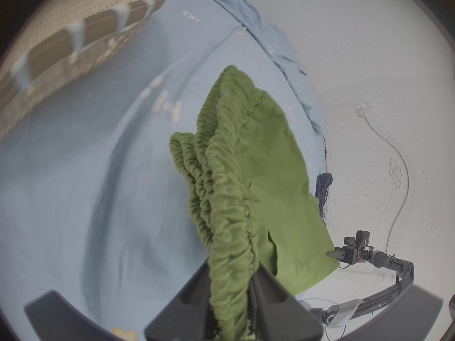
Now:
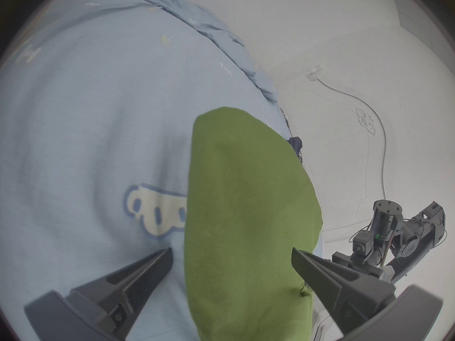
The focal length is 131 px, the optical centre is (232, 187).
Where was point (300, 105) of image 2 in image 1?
[342, 138]
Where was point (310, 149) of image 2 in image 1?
[337, 184]
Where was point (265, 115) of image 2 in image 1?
[310, 154]
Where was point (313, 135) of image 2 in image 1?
[345, 172]
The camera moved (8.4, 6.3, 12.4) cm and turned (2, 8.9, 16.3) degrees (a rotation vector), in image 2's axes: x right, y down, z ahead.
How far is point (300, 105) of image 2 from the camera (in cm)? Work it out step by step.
Same point in image 1: (342, 138)
Lens distortion: too large to triangulate
Depth by eye ≈ 89.1 cm
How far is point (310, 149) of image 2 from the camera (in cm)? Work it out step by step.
Same point in image 1: (337, 184)
Lens distortion: too large to triangulate
Depth by eye ≈ 81.7 cm
